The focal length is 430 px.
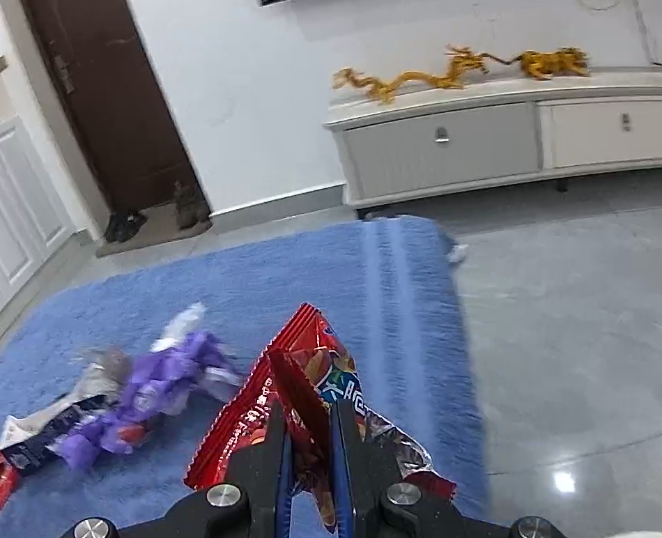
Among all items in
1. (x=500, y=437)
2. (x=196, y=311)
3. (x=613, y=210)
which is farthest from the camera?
(x=613, y=210)

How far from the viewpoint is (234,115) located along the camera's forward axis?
150.4 centimetres

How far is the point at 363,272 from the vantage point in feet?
1.304

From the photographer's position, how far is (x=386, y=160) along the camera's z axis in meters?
1.246

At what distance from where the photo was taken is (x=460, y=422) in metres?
0.243

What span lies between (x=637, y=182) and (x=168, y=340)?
162.4 centimetres

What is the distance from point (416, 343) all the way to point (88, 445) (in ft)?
0.844

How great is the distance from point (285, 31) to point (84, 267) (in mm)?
1582

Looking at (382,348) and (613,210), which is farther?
(613,210)

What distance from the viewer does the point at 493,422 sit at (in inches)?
28.44

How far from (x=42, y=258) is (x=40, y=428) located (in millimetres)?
2224

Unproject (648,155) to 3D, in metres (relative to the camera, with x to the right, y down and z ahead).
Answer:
(1.066, -0.402, 1.118)

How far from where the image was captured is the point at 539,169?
1215 mm

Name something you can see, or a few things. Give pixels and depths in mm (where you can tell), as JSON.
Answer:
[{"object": "red snack wrapper", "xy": [318, 396]}, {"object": "purple wrapper", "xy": [171, 375], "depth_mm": 276}, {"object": "white TV cabinet", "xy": [548, 139], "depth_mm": 1153}]

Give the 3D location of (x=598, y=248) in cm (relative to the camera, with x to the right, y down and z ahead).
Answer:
(76.5, -7.2, 105.7)

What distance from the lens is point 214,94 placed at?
1.458 meters

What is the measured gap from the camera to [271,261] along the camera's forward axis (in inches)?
18.04

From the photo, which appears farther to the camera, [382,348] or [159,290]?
[159,290]
